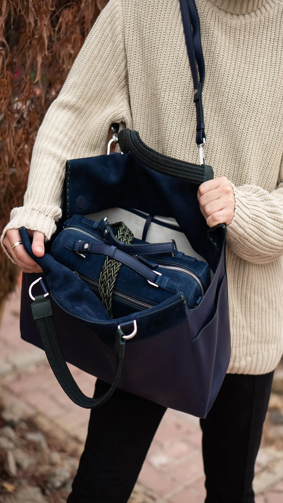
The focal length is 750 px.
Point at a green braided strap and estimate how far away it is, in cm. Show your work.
Location: (112, 269)
Endpoints: (105, 308), (123, 223)
Size in pixels = √((123 − 105)² + (308 − 223)²) = 87 px
Real size ≈ 15.7 cm
Distance from the camera = focal length × real size ÷ size in pixels = 750 × 15.7 ÷ 87 = 135.3 cm
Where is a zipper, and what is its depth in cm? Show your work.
Location: (124, 295)
Endpoints: (64, 230), (204, 295)
Size in pixels = √((204 − 64)² + (295 − 230)²) = 154 px
Real size ≈ 27.3 cm
Distance from the camera = focal length × real size ÷ size in pixels = 750 × 27.3 ÷ 154 = 133.0 cm
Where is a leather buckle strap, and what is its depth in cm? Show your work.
Location: (125, 261)
Endpoints: (67, 239), (180, 288)
Size in pixels = √((180 − 67)² + (288 − 239)²) = 123 px
Real size ≈ 21.7 cm
Distance from the camera = focal length × real size ÷ size in pixels = 750 × 21.7 ÷ 123 = 132.3 cm
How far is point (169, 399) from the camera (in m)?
1.34
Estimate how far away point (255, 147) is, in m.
1.43
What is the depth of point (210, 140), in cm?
144.5
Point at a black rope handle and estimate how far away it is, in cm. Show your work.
Location: (60, 360)
Endpoints: (31, 304), (104, 402)
Size in pixels = √((104 − 31)² + (402 − 304)²) = 122 px
Real size ≈ 21.6 cm
Distance from the camera = focal length × real size ÷ size in pixels = 750 × 21.6 ÷ 122 = 132.8 cm
